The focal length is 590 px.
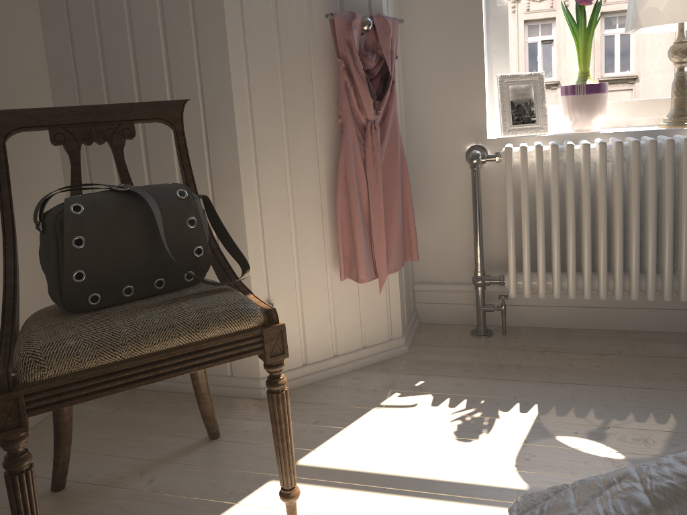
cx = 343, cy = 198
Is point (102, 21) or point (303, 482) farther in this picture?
point (102, 21)

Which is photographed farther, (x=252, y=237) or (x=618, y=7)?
(x=618, y=7)

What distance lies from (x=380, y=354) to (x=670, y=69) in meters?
1.45

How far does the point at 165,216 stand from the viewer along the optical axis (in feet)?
3.98

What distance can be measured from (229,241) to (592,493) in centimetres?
87

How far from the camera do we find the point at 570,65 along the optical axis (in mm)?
2228

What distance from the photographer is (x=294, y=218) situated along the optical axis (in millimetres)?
1783

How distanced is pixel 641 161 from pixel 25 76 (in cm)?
193

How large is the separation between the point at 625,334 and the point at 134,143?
5.70ft

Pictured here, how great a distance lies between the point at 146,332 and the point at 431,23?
1.49m

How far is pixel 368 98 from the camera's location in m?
1.77

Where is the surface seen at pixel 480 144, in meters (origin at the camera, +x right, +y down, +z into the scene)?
(0.49, -0.19, 2.12)

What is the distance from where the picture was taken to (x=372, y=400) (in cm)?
171

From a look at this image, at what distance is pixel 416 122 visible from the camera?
2.17m

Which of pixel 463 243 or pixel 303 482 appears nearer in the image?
pixel 303 482

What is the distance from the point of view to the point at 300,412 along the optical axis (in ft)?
5.49

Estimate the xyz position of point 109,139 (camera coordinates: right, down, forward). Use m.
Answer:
(-0.57, -0.14, 1.45)

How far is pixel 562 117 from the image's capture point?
225 cm

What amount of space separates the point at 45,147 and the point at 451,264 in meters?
1.43

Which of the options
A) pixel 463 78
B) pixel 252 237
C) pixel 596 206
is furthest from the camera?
pixel 463 78

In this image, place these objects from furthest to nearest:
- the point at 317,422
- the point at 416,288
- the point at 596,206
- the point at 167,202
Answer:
1. the point at 416,288
2. the point at 596,206
3. the point at 317,422
4. the point at 167,202

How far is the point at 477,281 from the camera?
2083 mm

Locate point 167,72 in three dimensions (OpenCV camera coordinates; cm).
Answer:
(-51, -36, 170)
